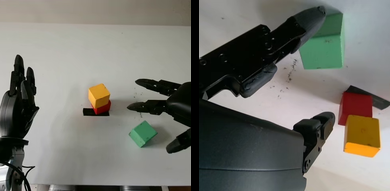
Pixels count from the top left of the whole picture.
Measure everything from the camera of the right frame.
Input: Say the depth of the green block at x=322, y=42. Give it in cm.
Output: It's 16.5 cm away.
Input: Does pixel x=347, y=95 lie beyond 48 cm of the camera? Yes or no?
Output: no
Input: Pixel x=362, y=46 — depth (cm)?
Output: Approximately 21.3 cm.
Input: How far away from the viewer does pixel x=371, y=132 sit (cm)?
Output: It's 23.2 cm away.
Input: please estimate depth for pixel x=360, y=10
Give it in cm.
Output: Maybe 17.9 cm.
